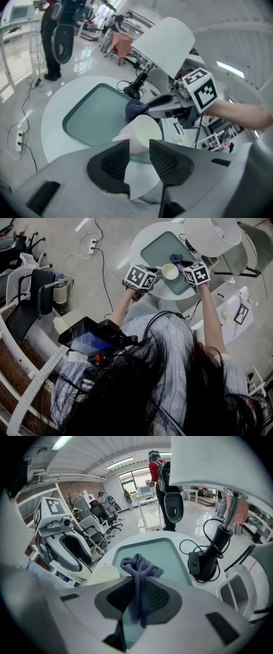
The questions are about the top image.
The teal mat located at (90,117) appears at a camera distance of 19.5 cm.
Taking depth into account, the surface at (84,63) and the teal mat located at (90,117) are 183.3 cm apart.
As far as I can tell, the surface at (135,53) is 275.3 cm from the camera.
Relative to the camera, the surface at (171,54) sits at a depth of 17.0 cm.
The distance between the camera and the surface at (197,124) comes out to 18.2 cm.
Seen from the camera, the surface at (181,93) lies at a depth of 15.7 cm.
